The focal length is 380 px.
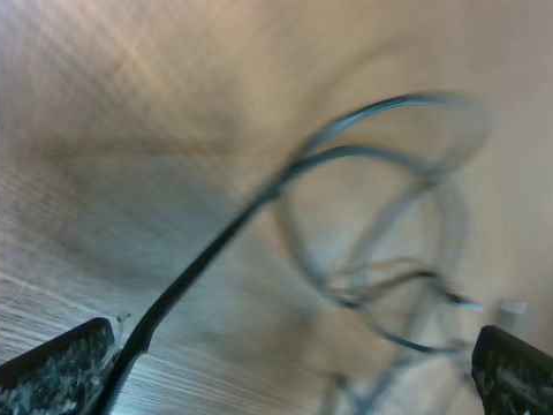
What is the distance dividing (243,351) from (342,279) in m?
0.062

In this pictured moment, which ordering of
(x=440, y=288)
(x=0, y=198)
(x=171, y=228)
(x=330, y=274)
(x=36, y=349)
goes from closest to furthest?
(x=36, y=349) → (x=0, y=198) → (x=171, y=228) → (x=330, y=274) → (x=440, y=288)

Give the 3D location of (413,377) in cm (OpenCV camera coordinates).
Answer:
(12.0, 14.9, 31.9)

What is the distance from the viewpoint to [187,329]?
0.152 metres

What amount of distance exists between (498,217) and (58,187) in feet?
0.935

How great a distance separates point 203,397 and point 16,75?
14.9 cm

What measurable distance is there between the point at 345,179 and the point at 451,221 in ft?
0.363

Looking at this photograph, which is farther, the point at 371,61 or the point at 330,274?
the point at 330,274

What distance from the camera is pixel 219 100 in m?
0.120

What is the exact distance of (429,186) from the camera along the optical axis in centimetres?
20.5

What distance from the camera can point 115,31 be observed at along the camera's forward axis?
0.097 meters

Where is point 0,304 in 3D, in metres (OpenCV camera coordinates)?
(-0.079, 0.028, 0.111)

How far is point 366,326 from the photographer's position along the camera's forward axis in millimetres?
233

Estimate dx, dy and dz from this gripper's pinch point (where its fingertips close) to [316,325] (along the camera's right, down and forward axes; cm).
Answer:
(1.7, 3.0, 10.7)

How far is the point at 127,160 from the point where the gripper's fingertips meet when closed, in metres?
0.070

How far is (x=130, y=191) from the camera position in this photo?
4.60 inches

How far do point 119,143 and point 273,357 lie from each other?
0.441 feet

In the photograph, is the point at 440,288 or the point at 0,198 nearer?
the point at 0,198

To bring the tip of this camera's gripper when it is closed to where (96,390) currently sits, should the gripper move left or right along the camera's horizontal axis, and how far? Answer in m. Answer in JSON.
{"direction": "left", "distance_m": 0.047}

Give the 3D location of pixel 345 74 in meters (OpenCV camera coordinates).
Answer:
(0.026, -0.051, 0.141)

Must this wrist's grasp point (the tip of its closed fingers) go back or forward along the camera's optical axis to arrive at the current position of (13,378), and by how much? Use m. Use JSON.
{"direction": "back", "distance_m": 0.030}

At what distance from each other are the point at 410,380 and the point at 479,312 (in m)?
0.097

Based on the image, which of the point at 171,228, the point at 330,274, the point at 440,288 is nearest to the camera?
the point at 171,228

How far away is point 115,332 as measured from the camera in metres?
0.135

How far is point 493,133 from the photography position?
8.60 inches

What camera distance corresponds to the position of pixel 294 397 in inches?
8.73

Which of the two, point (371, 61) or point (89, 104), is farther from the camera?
point (371, 61)
